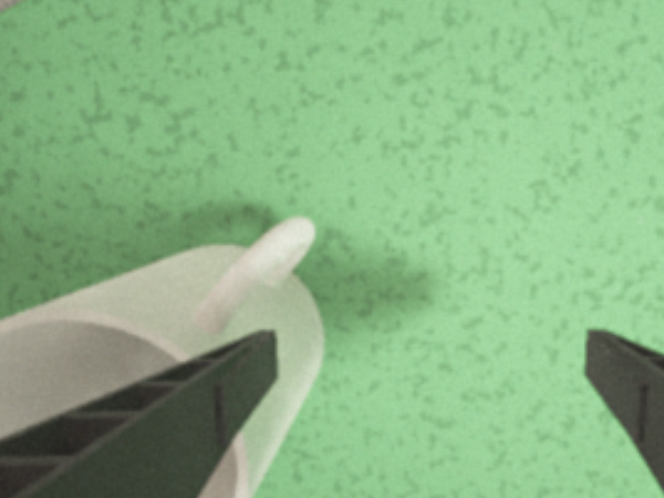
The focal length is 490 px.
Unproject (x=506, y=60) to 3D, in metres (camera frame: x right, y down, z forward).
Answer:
(0.078, -0.082, 0.201)

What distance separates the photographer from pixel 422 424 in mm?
239

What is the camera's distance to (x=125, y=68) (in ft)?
0.777

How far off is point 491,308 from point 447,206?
0.053m

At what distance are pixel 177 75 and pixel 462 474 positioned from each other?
23.1 centimetres

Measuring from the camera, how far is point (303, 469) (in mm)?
256

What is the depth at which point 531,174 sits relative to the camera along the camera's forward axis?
0.677 feet

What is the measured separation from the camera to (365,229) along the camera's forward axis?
8.94 inches

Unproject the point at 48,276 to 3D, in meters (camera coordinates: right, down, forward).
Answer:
(-0.125, 0.013, 0.263)

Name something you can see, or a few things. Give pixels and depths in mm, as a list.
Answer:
- mug [112,358]: 240 mm

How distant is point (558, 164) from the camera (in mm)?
203

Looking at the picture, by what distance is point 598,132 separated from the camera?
197 millimetres

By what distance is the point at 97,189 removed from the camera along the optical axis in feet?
0.819
